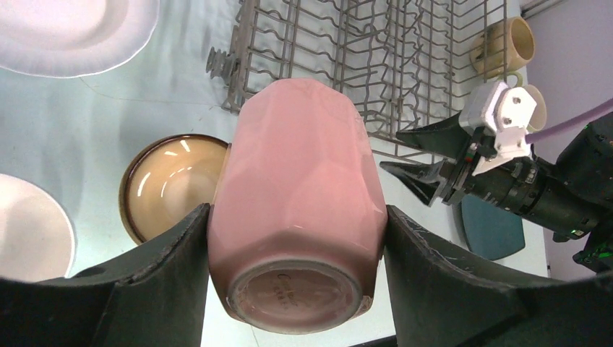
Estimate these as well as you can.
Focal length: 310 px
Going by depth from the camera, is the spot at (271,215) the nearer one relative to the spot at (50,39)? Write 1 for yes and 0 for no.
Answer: 1
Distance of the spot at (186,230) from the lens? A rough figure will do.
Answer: Roughly 4 inches
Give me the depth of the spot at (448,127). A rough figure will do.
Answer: Roughly 13 inches
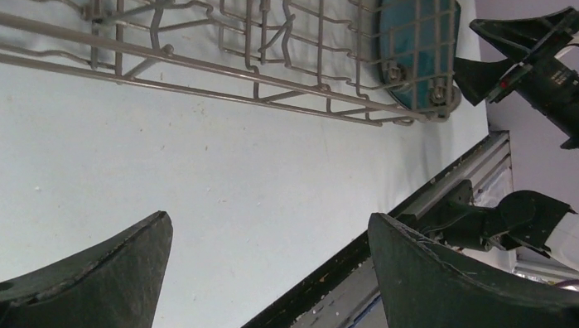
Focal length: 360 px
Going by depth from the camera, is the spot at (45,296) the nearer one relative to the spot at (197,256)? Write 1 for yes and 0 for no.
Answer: 1
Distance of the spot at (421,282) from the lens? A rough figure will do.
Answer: Roughly 4 inches
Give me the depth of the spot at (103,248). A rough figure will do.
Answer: Roughly 4 inches
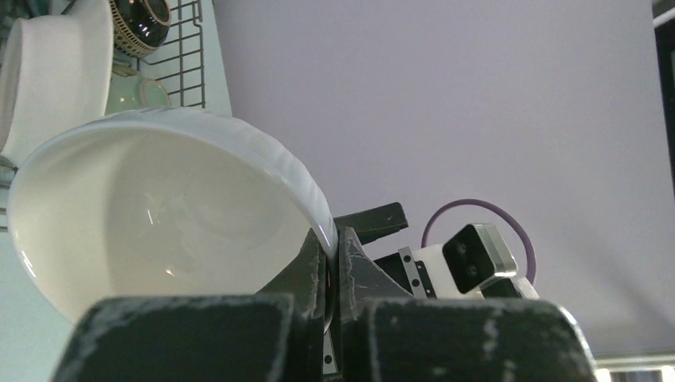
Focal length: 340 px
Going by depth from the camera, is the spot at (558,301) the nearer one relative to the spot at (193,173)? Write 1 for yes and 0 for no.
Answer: 0
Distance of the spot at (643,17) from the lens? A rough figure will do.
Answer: Roughly 28 inches
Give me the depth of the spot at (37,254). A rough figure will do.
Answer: Roughly 5 inches
